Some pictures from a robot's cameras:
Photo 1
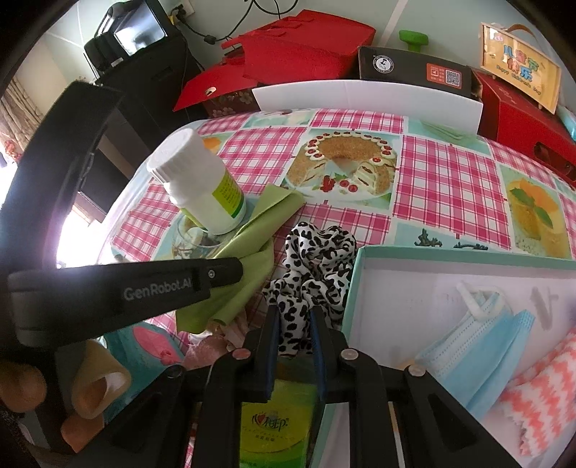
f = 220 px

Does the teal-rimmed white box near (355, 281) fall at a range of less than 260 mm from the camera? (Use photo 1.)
Yes

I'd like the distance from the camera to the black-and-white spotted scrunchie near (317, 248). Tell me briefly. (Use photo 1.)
Depth: 140 mm.

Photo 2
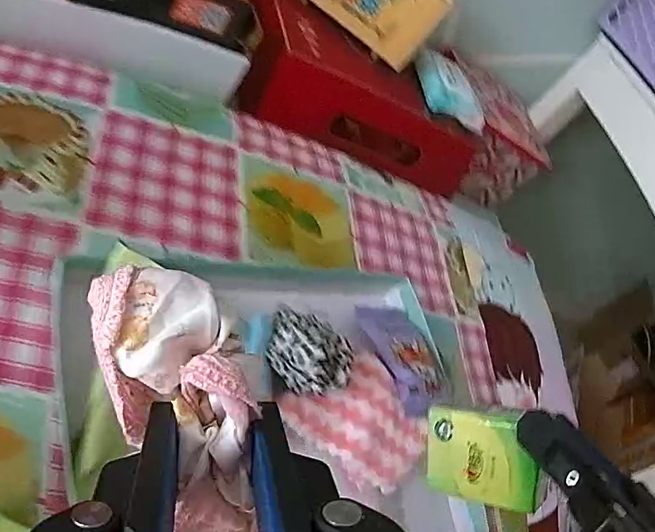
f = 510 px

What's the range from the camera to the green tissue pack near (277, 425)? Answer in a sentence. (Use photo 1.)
It's roughly 94 mm from the lens.

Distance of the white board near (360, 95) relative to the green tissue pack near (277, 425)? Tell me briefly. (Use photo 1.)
Around 399 mm.

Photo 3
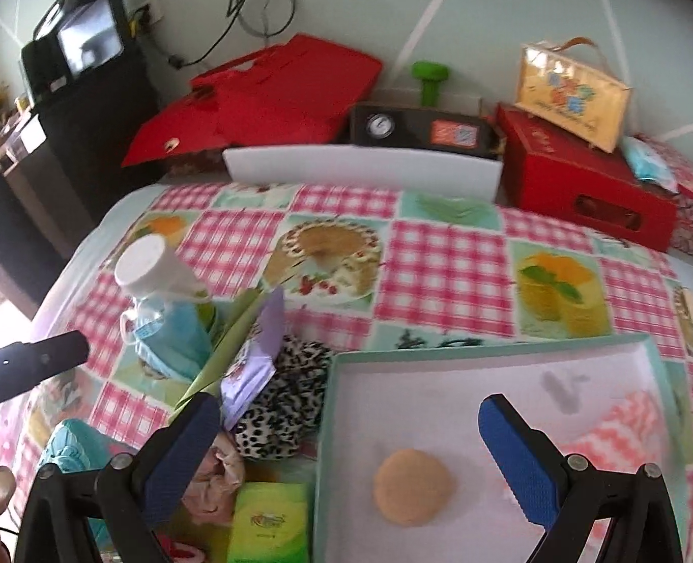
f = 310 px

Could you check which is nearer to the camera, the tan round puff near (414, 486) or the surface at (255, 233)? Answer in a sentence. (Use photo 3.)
The tan round puff near (414, 486) is nearer.

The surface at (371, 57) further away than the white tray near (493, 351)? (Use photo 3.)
Yes

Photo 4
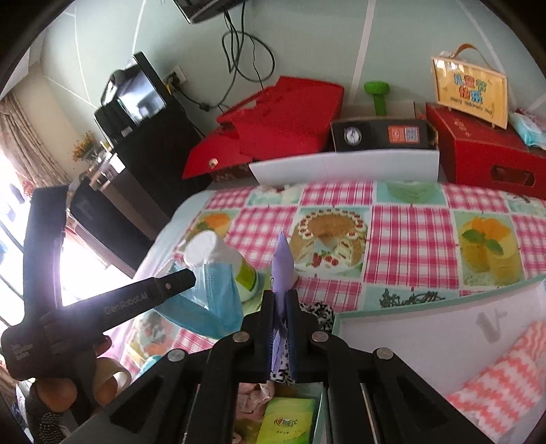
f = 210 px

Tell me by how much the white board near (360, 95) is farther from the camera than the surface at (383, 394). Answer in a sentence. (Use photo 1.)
The gap is 214 mm.

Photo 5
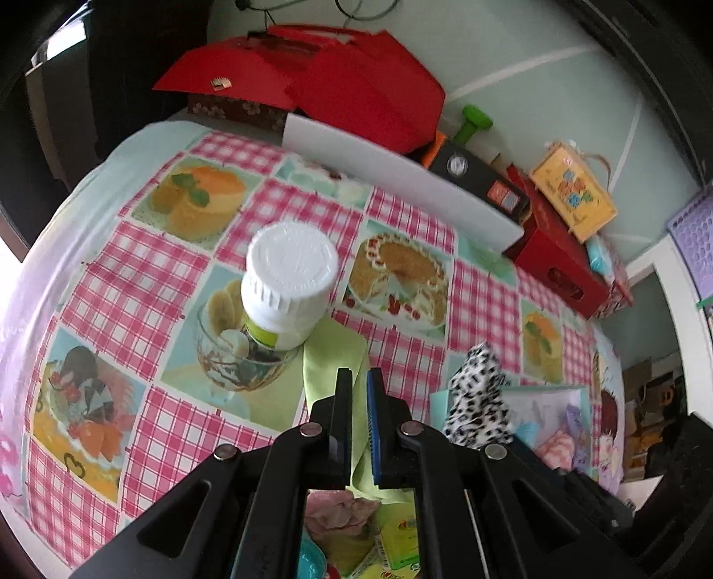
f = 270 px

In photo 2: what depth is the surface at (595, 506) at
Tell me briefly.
Around 155 mm.

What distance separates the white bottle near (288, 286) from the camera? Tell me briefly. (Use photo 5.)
About 133 mm from the camera.

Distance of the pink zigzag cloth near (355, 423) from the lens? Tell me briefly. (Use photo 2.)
329 mm from the camera.

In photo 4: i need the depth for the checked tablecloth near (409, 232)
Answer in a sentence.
The camera is 237 mm from the checked tablecloth near (409, 232).

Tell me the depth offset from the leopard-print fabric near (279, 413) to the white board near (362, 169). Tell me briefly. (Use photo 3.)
About 217 mm further away.

